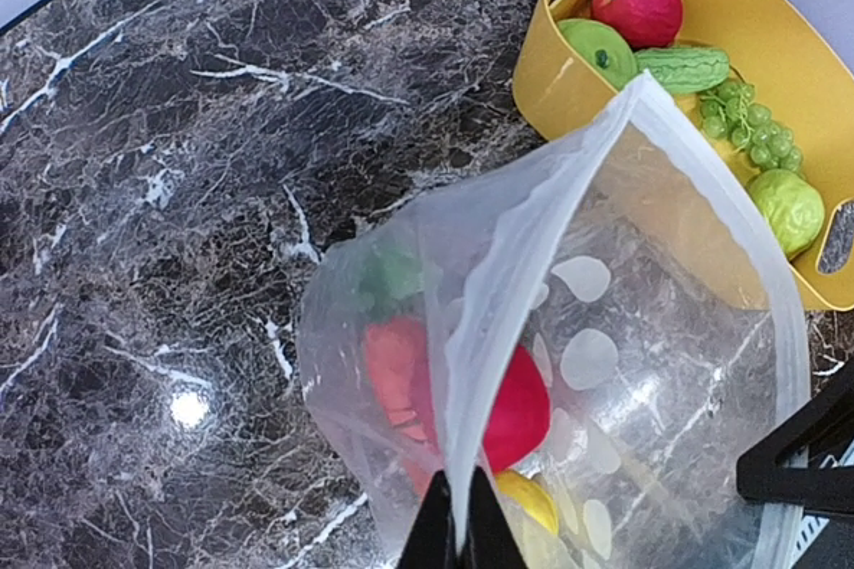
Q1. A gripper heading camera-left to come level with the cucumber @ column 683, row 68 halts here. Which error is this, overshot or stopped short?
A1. Overshot

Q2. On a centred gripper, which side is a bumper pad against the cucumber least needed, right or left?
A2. Left

